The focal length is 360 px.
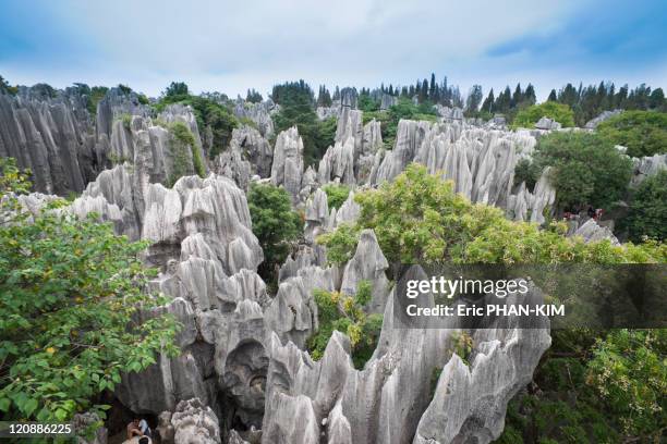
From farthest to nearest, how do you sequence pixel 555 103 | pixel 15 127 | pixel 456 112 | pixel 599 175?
pixel 456 112 → pixel 555 103 → pixel 15 127 → pixel 599 175

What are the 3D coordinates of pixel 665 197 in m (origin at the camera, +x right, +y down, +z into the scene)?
(17.92, -1.32, 19.64)

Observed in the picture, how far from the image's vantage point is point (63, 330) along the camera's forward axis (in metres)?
4.91

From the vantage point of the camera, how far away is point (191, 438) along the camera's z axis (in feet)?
22.1

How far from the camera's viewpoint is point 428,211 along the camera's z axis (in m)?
9.67

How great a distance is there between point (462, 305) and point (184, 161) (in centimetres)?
1944

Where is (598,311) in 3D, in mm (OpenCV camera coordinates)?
(5904, 2000, 8094)

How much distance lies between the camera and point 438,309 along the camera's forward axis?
6.52 metres

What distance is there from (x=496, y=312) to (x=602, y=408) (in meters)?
3.84

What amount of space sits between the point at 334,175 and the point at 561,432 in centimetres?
2840

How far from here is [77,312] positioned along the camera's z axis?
207 inches

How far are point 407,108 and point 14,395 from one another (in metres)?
47.1

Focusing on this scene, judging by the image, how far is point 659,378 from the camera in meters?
6.68

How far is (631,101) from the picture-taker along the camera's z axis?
6250 cm

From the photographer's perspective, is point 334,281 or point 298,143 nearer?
point 334,281

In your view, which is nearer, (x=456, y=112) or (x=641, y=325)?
(x=641, y=325)

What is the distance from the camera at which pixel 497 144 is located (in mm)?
23469

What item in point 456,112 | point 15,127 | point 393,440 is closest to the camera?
point 393,440

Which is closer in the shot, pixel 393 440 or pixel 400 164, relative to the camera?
pixel 393 440

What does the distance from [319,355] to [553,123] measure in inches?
1957

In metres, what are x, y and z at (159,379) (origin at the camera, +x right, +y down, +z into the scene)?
(-3.85, 3.49, 8.06)

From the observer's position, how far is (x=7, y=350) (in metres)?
4.39

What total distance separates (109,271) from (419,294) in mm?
5371
